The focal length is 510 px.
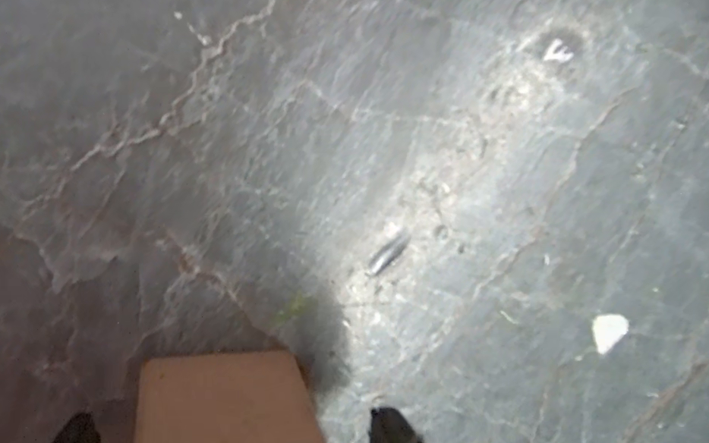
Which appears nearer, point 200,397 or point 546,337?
point 200,397

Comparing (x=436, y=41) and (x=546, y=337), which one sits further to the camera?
(x=546, y=337)

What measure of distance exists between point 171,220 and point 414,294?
51 millimetres

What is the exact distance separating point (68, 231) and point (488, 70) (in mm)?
83

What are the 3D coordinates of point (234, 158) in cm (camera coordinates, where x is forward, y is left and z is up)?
(9.0, 2.2, 1.1)

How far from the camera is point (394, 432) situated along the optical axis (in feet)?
0.311

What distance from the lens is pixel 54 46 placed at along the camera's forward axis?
0.074 m

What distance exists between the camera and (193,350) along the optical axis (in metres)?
0.100

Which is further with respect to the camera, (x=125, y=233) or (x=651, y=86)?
(x=651, y=86)

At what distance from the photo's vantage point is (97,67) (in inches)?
3.04

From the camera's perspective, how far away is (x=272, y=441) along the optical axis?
85 millimetres

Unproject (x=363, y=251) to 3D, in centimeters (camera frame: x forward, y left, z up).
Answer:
(10.5, -0.1, -0.5)

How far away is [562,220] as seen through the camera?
0.117 meters

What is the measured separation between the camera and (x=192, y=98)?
0.084 meters

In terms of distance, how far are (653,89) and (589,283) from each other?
0.128 ft

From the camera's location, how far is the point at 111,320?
92mm

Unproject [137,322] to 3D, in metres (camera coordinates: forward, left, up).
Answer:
(0.094, 0.042, -0.018)

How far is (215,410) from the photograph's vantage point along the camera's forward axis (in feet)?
0.287

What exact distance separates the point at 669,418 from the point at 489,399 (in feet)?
0.151

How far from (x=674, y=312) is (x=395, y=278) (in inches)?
2.58

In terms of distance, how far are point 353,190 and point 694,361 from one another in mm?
91
